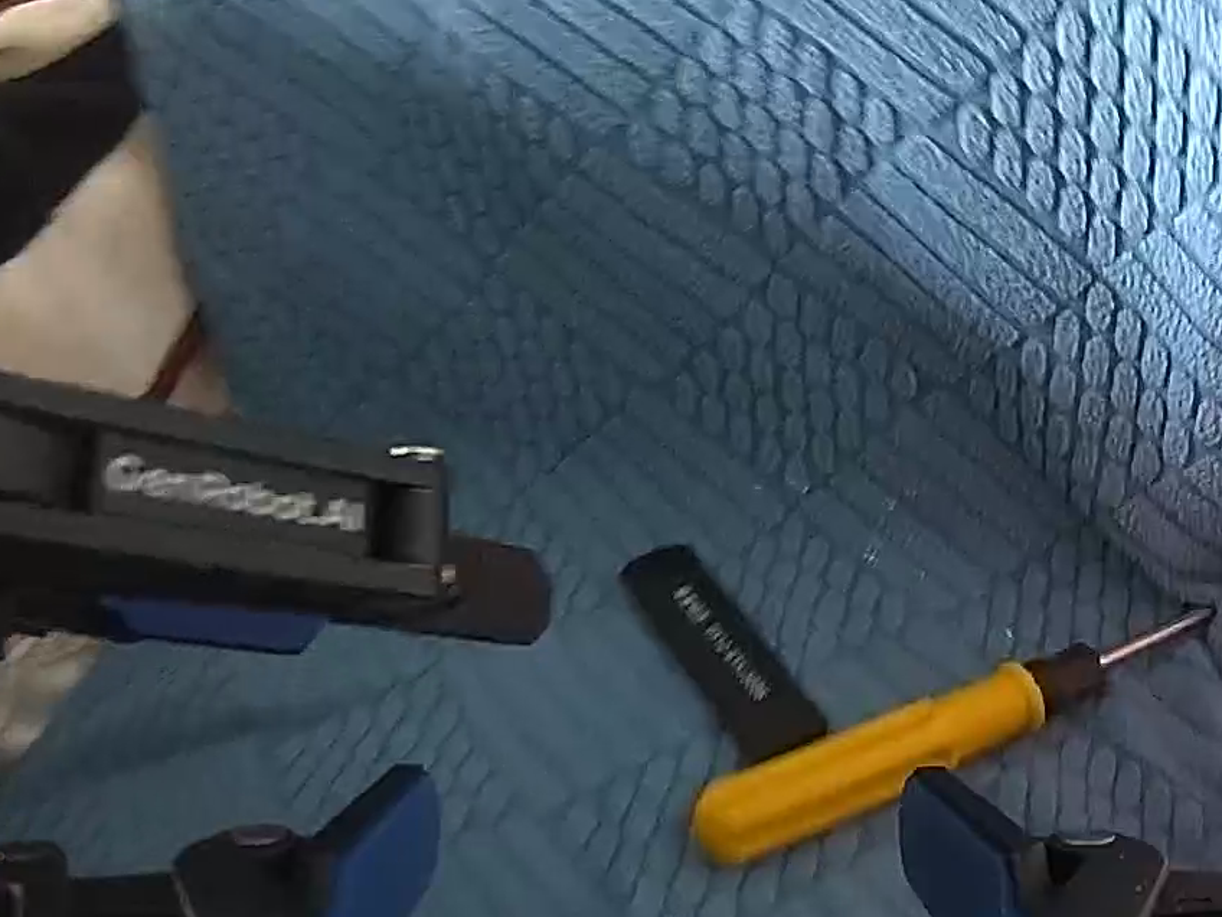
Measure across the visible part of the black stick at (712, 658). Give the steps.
Real size ≈ 2.5 cm
Edge pixels: (685, 677), (758, 628)
Size in the image = √((758 − 685)² + (677 − 628)²) = 88 px
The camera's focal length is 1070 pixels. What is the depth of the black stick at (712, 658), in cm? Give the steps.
Distance = focal length × real size / size in the image = 1070 × 2.5 / 88 = 30.4 cm
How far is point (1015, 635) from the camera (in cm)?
29.5
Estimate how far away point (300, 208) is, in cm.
32.4
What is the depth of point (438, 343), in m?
0.344
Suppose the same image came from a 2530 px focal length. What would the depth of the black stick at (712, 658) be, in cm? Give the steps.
Distance = focal length × real size / size in the image = 2530 × 2.5 / 88 = 71.9 cm
